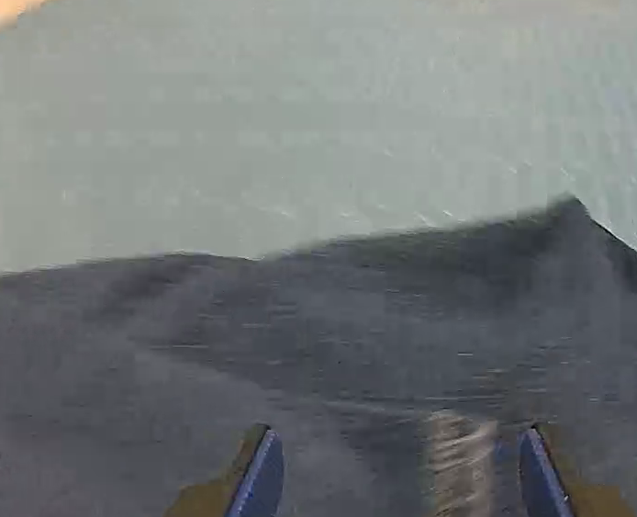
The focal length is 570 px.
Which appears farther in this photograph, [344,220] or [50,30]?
[50,30]

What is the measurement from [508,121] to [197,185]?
208mm

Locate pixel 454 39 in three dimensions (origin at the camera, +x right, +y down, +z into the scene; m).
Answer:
(0.121, -0.207, 0.489)

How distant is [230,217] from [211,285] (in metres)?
0.055

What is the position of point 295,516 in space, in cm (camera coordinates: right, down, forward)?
(-1.0, 8.3, 17.1)

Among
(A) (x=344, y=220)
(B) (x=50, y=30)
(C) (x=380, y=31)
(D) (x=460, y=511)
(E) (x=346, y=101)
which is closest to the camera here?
(D) (x=460, y=511)

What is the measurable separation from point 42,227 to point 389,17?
398 millimetres

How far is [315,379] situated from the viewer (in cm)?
21.1

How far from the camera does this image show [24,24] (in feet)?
2.437

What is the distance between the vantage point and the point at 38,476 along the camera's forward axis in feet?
0.625

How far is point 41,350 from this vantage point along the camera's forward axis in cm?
24.0

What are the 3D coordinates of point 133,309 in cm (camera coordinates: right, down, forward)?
(-8.7, 2.2, 25.3)

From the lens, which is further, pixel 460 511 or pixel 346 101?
pixel 346 101

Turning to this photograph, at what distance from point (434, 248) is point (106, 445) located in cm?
15.9

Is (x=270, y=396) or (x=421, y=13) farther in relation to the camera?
(x=421, y=13)

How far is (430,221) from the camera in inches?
11.24

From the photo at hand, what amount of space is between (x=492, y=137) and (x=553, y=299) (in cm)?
16.7

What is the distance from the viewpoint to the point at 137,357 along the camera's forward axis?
0.230 meters

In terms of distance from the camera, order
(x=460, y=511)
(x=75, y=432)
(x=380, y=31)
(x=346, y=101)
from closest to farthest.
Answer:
(x=460, y=511)
(x=75, y=432)
(x=346, y=101)
(x=380, y=31)

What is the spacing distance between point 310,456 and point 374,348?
51 millimetres

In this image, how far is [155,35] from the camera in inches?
22.34

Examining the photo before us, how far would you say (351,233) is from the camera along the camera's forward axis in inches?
11.14

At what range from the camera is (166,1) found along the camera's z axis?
0.686m
